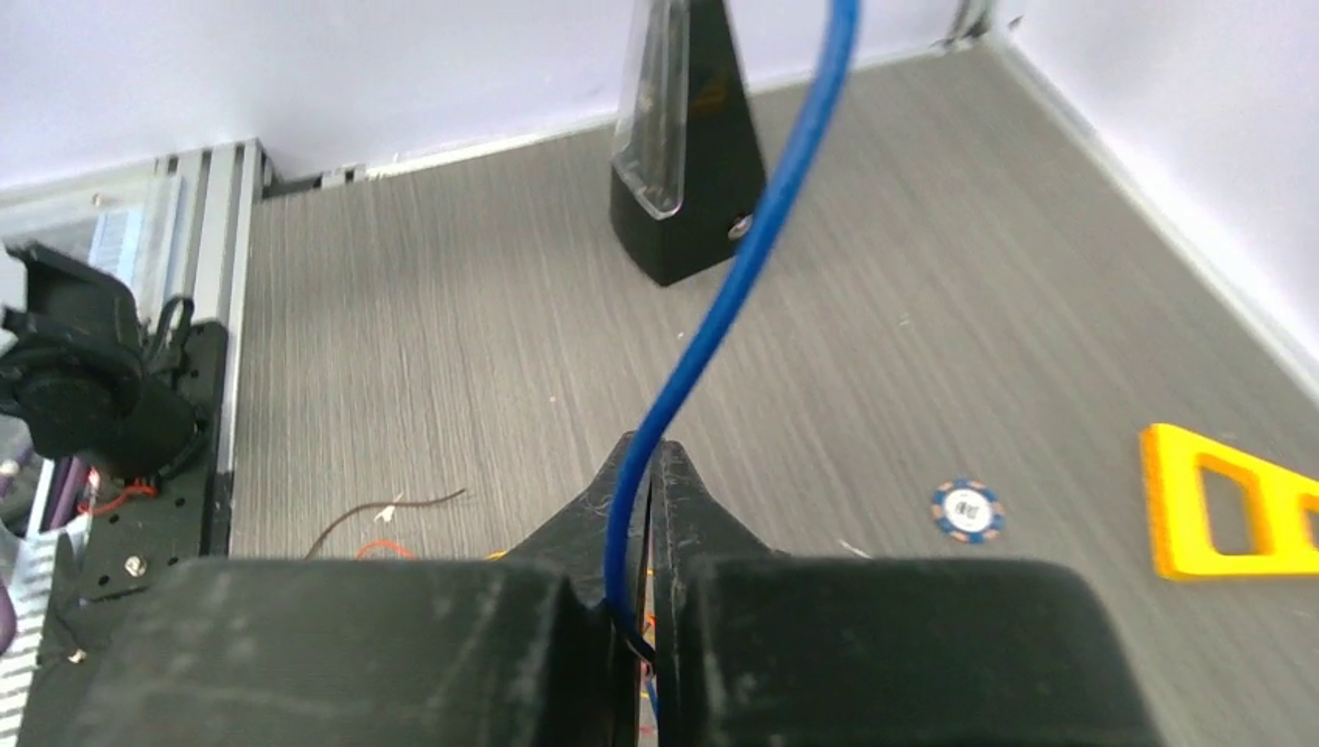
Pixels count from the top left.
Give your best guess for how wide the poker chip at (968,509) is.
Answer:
4.2 centimeters
